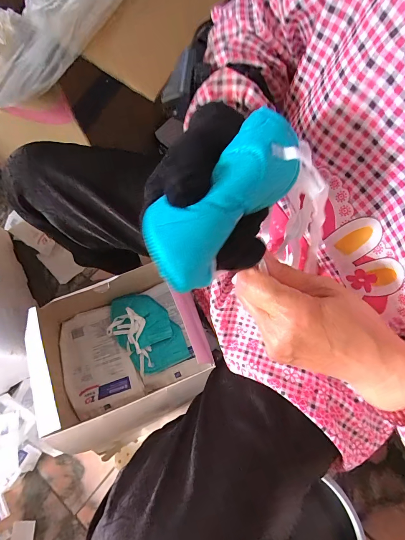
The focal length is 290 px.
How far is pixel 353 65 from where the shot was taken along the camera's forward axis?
0.201 meters

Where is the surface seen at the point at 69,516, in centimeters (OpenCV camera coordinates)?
(-30.0, 55.3, 66.2)

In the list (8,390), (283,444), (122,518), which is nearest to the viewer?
(122,518)

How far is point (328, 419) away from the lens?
1.077 ft

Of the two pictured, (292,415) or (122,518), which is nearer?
(122,518)

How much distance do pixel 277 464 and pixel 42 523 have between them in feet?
2.199

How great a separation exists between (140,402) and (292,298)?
0.314 m

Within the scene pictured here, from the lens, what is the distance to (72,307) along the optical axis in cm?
58.4

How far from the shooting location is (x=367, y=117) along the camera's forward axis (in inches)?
8.23

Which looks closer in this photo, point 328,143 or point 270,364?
point 328,143

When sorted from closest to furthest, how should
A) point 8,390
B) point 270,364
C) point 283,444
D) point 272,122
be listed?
point 272,122
point 283,444
point 270,364
point 8,390

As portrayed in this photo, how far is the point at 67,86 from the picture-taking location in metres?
0.432

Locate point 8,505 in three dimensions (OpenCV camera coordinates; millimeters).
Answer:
(-437, 532, 666)

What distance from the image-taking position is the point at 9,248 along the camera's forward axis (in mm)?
802

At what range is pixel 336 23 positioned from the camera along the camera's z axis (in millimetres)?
220

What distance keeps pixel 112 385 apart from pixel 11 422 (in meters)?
0.345

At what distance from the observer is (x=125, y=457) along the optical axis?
0.662 m

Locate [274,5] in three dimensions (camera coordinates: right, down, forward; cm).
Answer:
(6.7, -24.7, 27.5)

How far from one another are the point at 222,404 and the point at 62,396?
1.091 ft

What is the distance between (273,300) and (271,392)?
188 millimetres

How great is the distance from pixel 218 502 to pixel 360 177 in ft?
1.047

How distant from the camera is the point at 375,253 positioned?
25.2 centimetres

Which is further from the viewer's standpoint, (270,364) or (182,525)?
(270,364)
